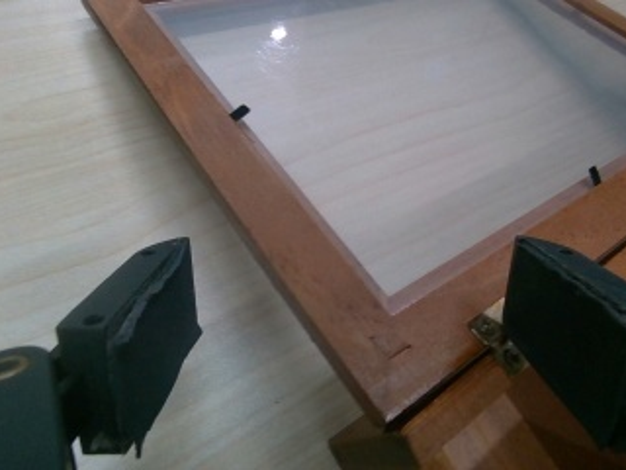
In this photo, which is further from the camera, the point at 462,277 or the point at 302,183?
the point at 302,183

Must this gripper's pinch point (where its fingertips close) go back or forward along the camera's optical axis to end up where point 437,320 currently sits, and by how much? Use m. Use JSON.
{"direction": "back", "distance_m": 0.024}

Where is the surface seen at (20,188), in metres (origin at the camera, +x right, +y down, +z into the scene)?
(-0.098, -0.015, 0.140)

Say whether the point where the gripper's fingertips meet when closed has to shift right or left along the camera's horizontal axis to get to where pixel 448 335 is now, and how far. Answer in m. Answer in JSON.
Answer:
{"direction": "right", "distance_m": 0.019}

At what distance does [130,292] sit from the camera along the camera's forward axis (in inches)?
2.86

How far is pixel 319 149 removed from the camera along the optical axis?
18.1 centimetres

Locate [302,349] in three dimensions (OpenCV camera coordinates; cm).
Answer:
(-0.4, 3.8, 14.0)

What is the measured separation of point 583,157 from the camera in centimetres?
22.6

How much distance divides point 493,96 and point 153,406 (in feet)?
0.745

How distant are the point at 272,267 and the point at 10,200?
10.3 cm

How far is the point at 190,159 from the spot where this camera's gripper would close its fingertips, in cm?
5.0

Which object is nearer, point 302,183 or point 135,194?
point 135,194

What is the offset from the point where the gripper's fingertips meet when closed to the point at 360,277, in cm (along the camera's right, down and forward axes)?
(0.2, 0.2, -2.0)

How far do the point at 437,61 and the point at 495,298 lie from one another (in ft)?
0.583

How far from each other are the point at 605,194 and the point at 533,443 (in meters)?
0.081

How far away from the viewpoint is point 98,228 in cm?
14.1

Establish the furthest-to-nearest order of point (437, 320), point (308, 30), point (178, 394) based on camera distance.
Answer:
1. point (308, 30)
2. point (178, 394)
3. point (437, 320)

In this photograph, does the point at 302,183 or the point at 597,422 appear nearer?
the point at 597,422

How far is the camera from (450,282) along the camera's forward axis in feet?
0.315

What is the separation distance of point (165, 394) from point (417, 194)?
136mm

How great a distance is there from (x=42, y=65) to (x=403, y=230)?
0.517ft

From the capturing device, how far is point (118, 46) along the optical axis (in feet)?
0.485

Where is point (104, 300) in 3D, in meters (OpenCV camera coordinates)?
(-0.035, 0.011, 0.070)

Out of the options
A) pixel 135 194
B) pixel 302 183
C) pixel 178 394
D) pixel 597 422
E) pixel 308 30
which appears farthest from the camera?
pixel 308 30

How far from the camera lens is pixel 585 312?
0.070 m

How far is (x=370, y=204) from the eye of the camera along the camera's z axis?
0.175 meters

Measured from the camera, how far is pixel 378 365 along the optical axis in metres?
0.085
